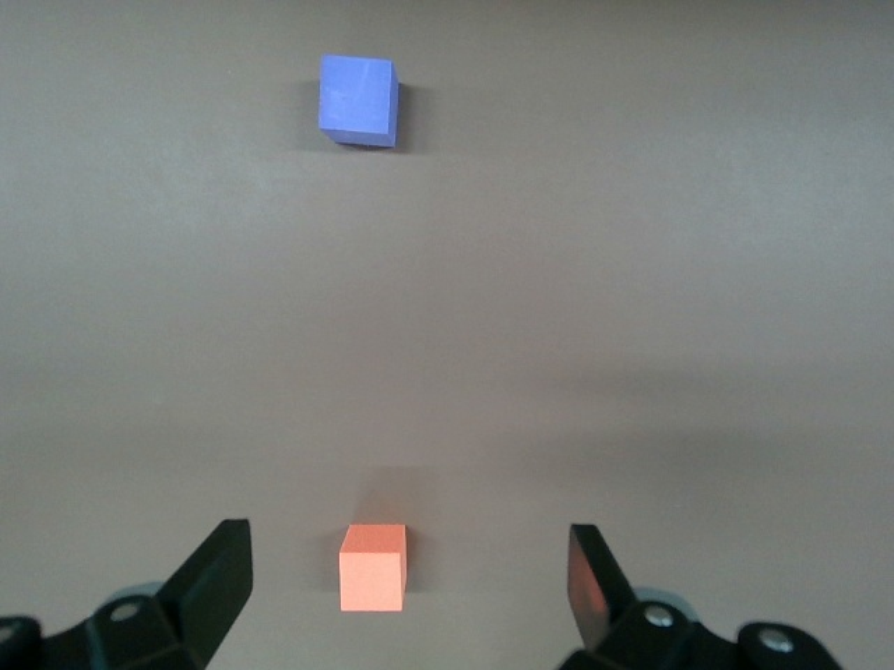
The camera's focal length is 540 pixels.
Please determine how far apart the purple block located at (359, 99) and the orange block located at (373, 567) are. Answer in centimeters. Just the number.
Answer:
43.4
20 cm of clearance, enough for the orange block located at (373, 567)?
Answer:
yep
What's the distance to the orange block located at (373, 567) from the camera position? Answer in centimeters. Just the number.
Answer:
52.8
